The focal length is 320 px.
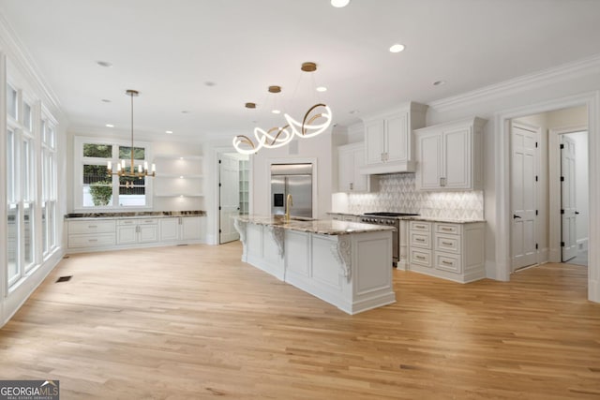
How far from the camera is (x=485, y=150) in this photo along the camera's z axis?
472 centimetres

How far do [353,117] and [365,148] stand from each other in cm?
69

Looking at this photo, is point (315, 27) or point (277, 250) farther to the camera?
point (277, 250)

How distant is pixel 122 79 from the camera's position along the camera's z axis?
4.21 metres

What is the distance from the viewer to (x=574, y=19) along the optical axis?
279 cm

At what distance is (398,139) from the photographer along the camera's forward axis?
546 centimetres

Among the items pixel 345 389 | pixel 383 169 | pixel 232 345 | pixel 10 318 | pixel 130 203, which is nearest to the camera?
pixel 345 389

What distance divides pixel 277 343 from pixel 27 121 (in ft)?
14.1

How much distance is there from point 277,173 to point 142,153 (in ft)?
11.4

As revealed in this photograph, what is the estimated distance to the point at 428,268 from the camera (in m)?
4.88

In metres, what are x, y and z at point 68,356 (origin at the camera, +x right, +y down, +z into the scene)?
(-1.78, 1.21, 2.43)

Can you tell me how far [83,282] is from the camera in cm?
454

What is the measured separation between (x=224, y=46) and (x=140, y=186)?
5.55 m

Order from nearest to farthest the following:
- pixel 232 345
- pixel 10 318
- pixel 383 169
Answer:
pixel 232 345, pixel 10 318, pixel 383 169

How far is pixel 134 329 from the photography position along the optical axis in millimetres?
2934

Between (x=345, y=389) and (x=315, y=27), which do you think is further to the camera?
(x=315, y=27)

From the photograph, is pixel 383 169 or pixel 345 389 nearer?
pixel 345 389

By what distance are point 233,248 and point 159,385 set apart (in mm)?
5358

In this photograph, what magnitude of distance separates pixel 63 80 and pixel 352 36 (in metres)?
3.90

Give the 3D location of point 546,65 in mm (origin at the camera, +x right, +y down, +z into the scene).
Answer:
(2942, -1614, 3770)

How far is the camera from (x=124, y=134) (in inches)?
298

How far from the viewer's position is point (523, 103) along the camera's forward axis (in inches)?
168

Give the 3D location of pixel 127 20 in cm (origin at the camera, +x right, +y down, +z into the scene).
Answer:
(-151, -158, 278)
